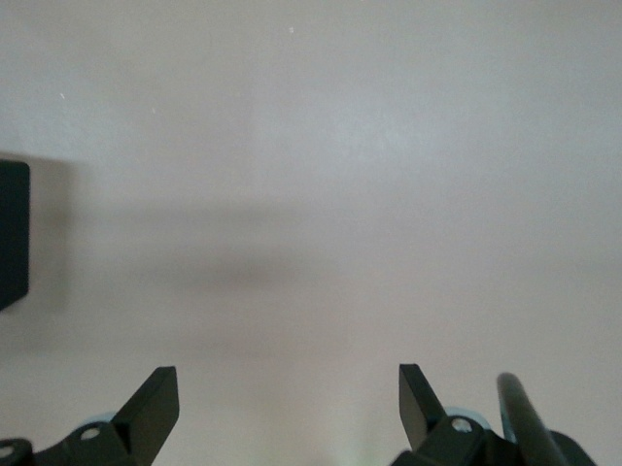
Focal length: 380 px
distance from the spot at 422,202 to the box at pixel 11,234 = 62.8 cm
depth of the box at pixel 11,234 = 55.5 cm
camera range to the spot at 422,202 = 60.1 cm
the spot at 464,171 range from camera = 59.2 cm
depth to the spot at 366,216 = 60.5 cm
distance from camera to the spot at 129,345 = 64.7 cm
